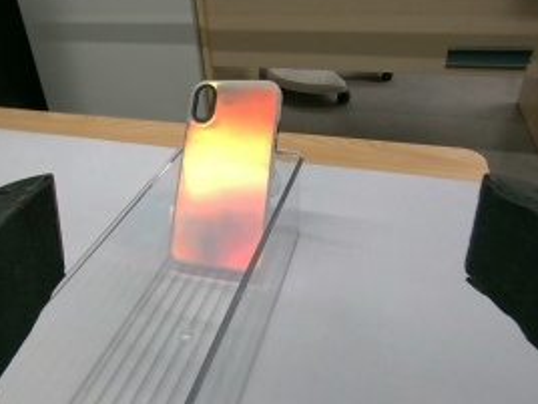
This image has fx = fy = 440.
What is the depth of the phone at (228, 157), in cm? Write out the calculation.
True size ~ 14.2 cm
Edges: (212, 265), (240, 81)
Size in the image = sqrt((240 - 212)**2 + (265 - 81)**2) = 186 px
Distance from the camera = focal length * true size / size in the image = 440 * 14.2 / 186 = 33.6 cm
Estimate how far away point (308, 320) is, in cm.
28.5
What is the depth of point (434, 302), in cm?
28.8
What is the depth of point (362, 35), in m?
1.354
